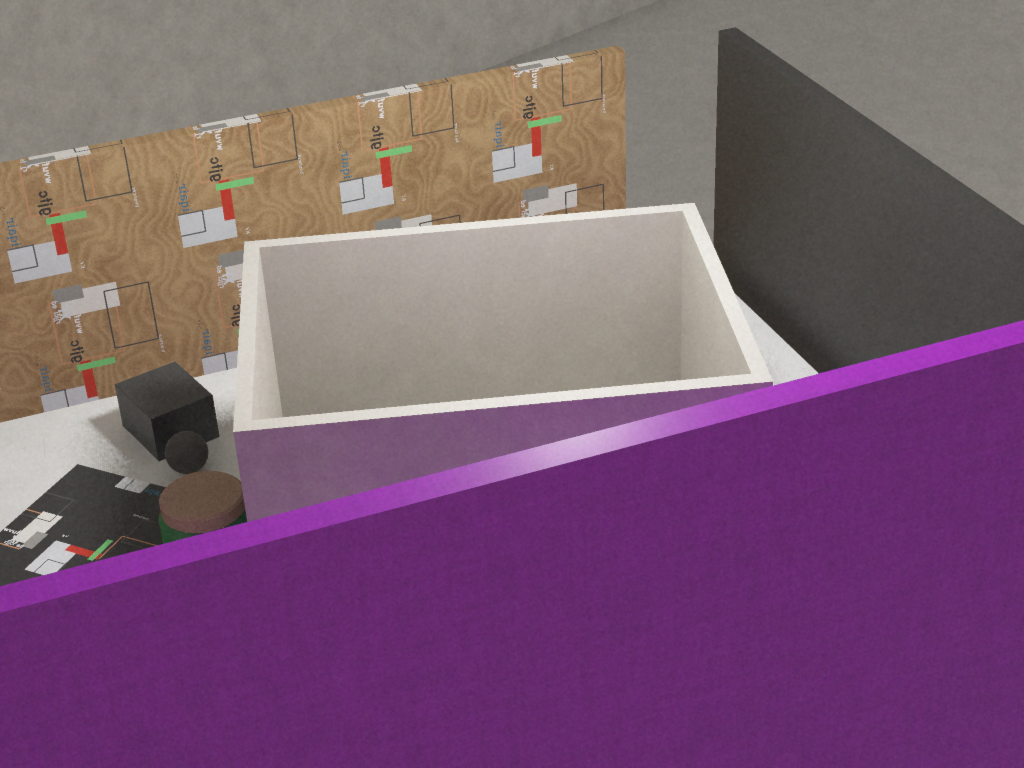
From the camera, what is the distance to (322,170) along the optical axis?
190.4cm

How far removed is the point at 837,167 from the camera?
1.593 m

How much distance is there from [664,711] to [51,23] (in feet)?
10.127

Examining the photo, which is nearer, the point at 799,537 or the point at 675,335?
the point at 799,537

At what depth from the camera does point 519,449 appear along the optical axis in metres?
1.272

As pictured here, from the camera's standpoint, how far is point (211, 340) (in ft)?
6.428

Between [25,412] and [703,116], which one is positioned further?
[703,116]

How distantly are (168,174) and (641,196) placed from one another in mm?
2257

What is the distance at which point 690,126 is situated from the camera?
4.302 meters

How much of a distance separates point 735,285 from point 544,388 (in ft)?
1.206

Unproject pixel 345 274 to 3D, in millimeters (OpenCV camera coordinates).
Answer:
(-147, -97, 1502)

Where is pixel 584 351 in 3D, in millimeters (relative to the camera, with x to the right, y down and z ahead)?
(67, -30, 1571)

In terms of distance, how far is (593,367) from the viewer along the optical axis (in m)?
1.581

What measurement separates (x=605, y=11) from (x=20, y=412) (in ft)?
10.894

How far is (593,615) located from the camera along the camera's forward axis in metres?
0.937

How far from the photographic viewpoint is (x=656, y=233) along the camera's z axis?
151.2 centimetres

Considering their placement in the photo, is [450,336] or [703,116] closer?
[450,336]
